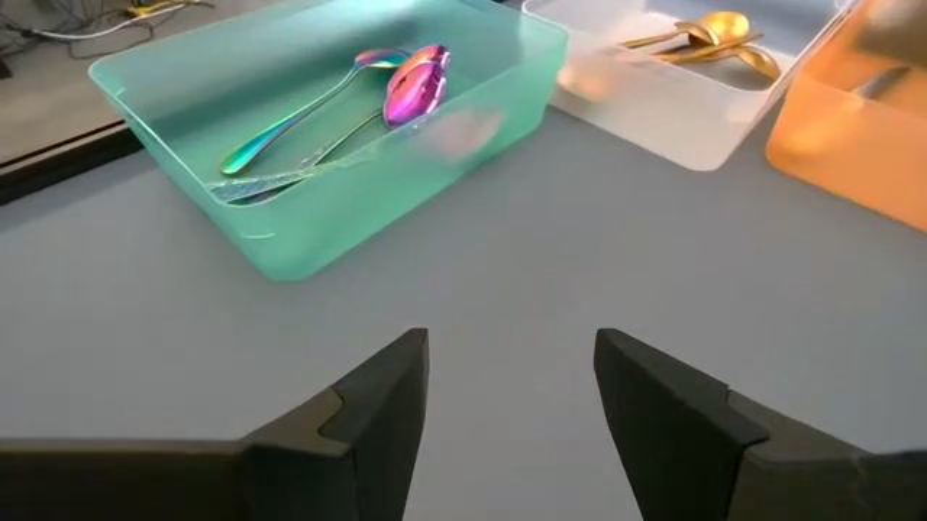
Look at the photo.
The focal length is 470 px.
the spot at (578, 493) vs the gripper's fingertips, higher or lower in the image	lower
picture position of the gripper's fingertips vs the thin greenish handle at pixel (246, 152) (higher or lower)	lower
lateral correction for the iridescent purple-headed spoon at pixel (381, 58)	left
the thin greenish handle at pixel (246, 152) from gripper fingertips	282 mm
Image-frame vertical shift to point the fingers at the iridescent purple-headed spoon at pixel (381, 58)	up
